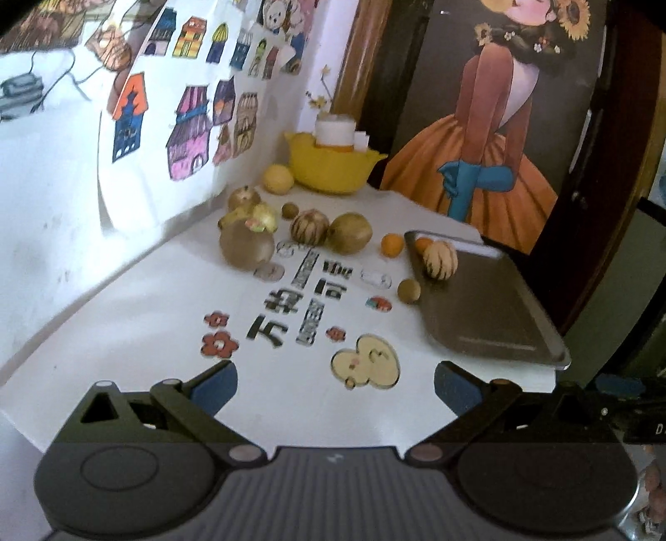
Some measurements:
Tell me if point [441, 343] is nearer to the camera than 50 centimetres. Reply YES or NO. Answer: YES
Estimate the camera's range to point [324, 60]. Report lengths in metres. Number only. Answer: 0.590
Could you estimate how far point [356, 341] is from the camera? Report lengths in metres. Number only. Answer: 0.285
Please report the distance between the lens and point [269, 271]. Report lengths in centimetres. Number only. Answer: 34.1
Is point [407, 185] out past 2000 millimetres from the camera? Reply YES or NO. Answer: NO
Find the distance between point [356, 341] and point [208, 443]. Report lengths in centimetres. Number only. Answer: 22.8
